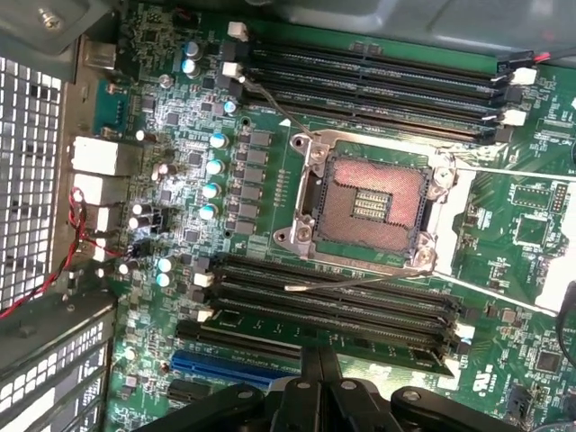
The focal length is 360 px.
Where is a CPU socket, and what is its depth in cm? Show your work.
Location: (369, 215)
Endpoints: (299, 190), (454, 217)
Size in pixels = √((454 − 299)² + (217 − 190)²) = 157 px
True size ≈ 8.7 cm
Depth = focal length × true size ÷ size in pixels = 360 × 8.7 ÷ 157 = 19.9 cm
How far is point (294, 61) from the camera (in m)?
0.197
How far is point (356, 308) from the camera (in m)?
0.213
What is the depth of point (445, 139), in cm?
19.8
